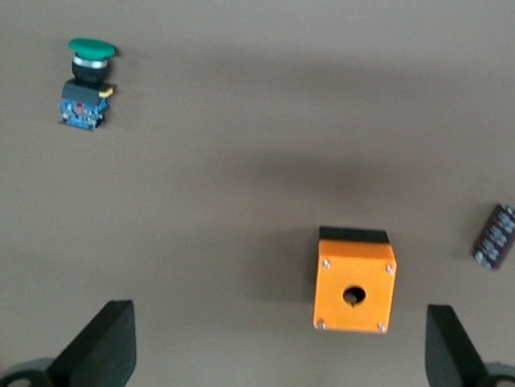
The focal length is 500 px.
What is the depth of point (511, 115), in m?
0.48
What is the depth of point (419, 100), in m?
0.48
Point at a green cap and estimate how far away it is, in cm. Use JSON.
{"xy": [87, 49], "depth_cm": 43.6}
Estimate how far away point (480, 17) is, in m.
0.46
